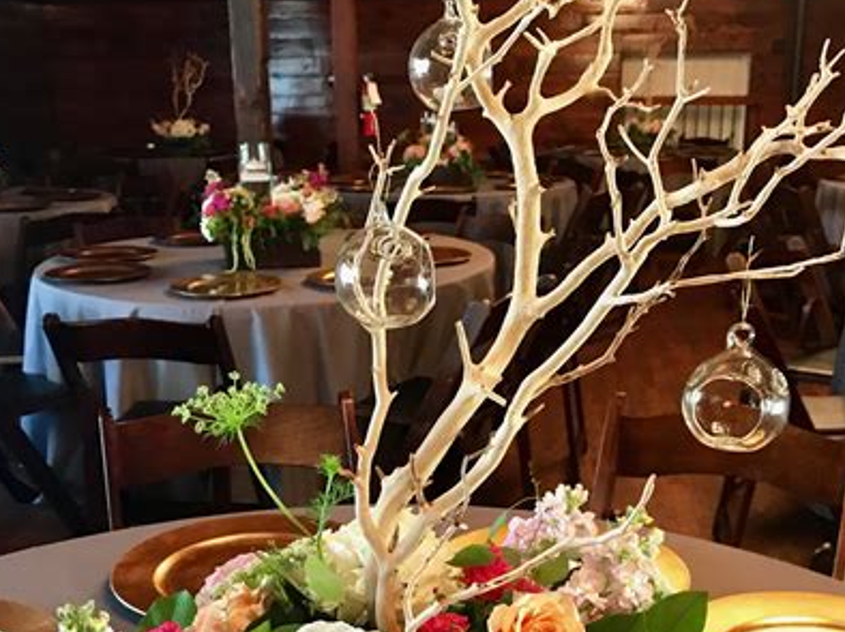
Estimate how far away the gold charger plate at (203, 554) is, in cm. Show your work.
Edge pixels: (111, 595), (278, 512)
Actual size ≈ 24.5 cm
Apparent size = √((278 - 111)² + (595 - 512)²) = 186 px
Focal length ≈ 1120 px
Depth = focal length · actual size / apparent size = 1120 · 24.5 / 186 = 147.5 cm
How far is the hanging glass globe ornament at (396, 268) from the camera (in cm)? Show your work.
Edge pixels: (387, 223), (387, 330)
Actual size ≈ 7.7 cm
Apparent size = 330 - 223 = 107 px
Depth = focal length · actual size / apparent size = 1120 · 7.7 / 107 = 80.6 cm
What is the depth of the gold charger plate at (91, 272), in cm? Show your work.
Edge pixels: (45, 272), (151, 272)
Actual size ≈ 33.5 cm
Apparent size = 151 - 45 = 106 px
Depth = focal length · actual size / apparent size = 1120 · 33.5 / 106 = 354.0 cm
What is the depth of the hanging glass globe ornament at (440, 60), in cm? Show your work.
Edge pixels: (448, 1), (474, 109)
Actual size ≈ 16.7 cm
Apparent size = √((474 - 448)² + (109 - 1)²) = 111 px
Depth = focal length · actual size / apparent size = 1120 · 16.7 / 111 = 168.5 cm
